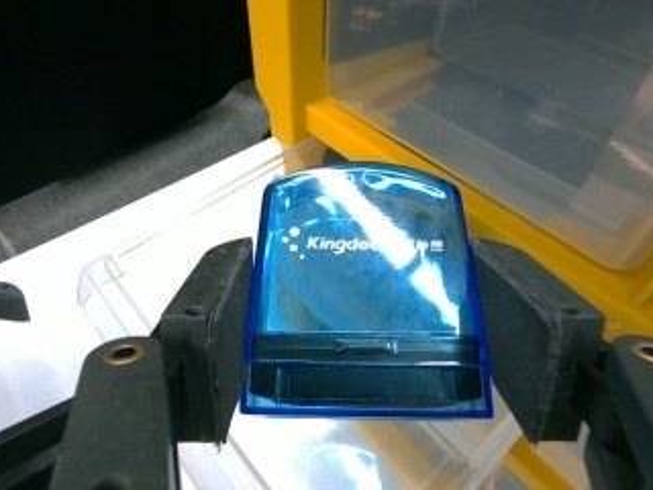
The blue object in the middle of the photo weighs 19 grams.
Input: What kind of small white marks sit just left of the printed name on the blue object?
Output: Dots
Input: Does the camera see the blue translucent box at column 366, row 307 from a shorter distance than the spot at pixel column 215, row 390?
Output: No.
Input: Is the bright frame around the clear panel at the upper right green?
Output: No, it isn't green.
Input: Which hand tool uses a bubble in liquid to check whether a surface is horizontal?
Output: A spirit level
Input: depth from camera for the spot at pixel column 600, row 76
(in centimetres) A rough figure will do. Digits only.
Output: 9
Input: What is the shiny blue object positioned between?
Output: The blue object is between the two dark gripper fingers.
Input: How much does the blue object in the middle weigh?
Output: The blue object weighs 19 grams.
